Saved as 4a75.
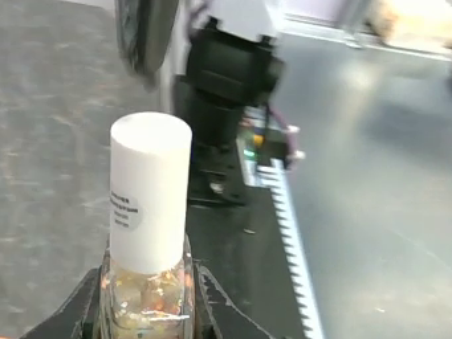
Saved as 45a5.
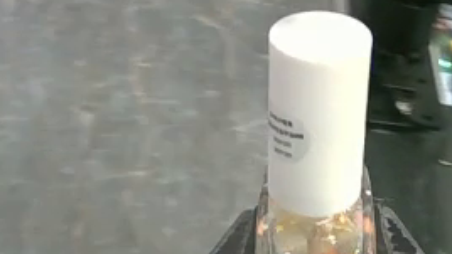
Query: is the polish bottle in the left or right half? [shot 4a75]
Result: left
